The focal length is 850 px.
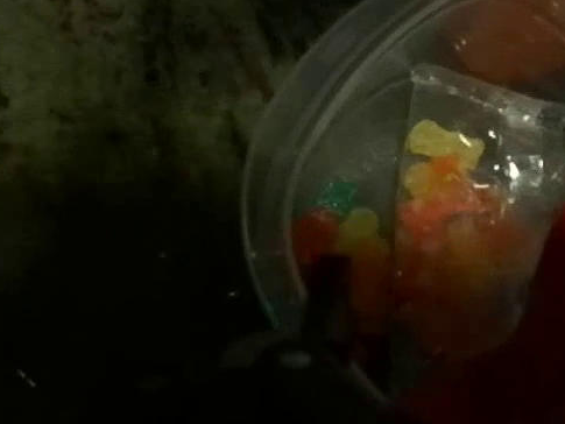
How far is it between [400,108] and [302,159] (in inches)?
3.70

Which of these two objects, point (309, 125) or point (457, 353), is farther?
point (457, 353)

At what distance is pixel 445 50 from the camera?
294 mm

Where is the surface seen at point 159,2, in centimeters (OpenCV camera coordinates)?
(-4.5, -7.7, 31.9)

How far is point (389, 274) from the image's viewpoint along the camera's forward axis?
30.7 centimetres

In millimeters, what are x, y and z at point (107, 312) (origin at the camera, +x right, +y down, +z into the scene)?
(-57, 34, 290)

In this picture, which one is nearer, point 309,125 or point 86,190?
point 309,125

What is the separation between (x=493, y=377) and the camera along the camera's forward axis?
0.644ft

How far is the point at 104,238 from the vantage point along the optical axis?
11.60 inches

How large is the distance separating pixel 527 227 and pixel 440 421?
5.49 inches

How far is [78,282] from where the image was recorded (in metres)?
0.29

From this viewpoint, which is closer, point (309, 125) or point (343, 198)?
point (309, 125)

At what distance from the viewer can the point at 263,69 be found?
32.9cm

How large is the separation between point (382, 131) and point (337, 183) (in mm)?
27

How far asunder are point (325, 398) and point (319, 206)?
202mm

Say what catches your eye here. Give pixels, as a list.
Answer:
- clear plastic container (279, 170)

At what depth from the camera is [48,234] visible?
11.38 inches

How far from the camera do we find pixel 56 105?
299mm
